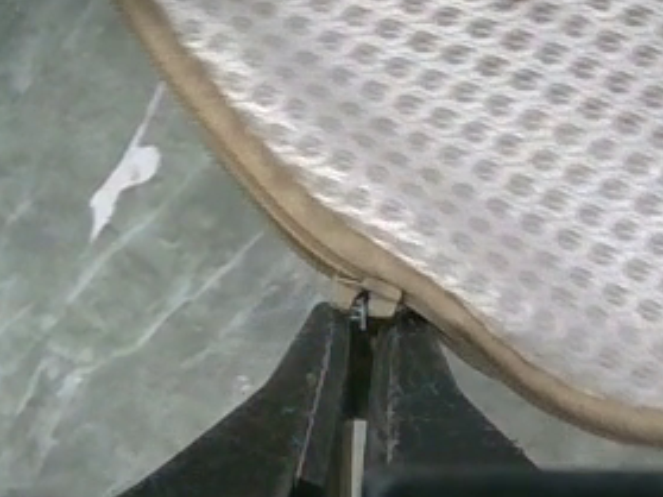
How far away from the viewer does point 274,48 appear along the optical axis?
14.2 centimetres

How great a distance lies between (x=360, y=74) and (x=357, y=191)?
1.6 cm

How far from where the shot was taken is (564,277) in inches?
5.11

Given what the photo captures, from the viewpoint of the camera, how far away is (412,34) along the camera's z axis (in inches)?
5.40

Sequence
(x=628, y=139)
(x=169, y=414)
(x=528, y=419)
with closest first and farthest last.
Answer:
1. (x=628, y=139)
2. (x=528, y=419)
3. (x=169, y=414)

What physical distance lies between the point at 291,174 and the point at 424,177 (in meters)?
0.018

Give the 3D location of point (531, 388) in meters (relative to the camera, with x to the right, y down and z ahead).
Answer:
(0.025, 0.018, 0.129)

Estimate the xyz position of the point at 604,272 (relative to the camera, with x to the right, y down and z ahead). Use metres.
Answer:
(0.035, 0.003, 0.129)

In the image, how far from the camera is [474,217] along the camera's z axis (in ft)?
0.436

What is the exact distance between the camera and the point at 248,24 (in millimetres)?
143

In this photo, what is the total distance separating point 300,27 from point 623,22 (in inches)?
1.72

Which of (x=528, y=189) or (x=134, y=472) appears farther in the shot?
(x=134, y=472)

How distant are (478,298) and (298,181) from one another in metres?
0.028

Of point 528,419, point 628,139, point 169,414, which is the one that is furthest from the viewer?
point 169,414

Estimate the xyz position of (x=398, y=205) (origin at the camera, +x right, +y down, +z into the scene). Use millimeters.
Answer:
(9, -6, 134)

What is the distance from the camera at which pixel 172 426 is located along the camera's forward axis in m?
0.294

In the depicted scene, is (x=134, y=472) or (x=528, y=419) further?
(x=134, y=472)

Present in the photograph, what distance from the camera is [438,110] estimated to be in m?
0.136

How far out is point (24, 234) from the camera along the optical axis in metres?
0.330

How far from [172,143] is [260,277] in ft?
0.169

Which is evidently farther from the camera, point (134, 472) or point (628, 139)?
point (134, 472)

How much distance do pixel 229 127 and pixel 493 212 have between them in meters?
0.037

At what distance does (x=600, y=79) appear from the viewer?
130 mm
